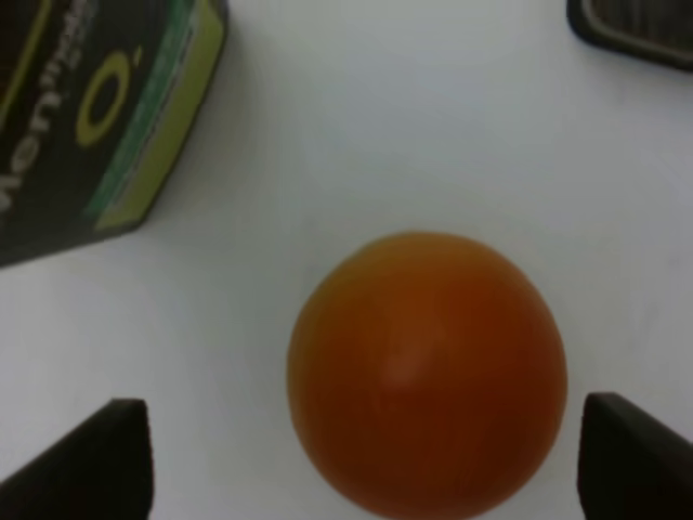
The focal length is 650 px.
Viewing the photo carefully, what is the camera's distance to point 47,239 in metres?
0.106

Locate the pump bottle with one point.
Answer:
(96, 108)

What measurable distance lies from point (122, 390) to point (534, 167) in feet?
0.413

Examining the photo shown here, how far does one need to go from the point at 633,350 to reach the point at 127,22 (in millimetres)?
152

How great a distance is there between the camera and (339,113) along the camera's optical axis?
0.170 metres

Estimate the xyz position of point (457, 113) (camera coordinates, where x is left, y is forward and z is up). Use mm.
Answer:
(-29, 171, 40)

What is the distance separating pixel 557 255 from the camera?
177 mm

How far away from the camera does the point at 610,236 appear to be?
0.177 m

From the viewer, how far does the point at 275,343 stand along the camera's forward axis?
0.585ft

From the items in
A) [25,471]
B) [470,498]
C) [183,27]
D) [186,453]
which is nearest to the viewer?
[25,471]

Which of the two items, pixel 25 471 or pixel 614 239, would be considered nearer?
pixel 25 471

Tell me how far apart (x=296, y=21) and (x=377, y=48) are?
0.022 m

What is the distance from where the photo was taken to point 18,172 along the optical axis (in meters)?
0.087

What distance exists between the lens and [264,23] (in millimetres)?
166

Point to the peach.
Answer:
[429, 374]

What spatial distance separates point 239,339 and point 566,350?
9.0cm

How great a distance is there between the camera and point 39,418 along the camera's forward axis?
0.179 metres

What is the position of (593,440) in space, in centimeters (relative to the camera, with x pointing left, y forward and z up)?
(-4.2, 11.2, -3.0)

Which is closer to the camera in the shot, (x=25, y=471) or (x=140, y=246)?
(x=25, y=471)
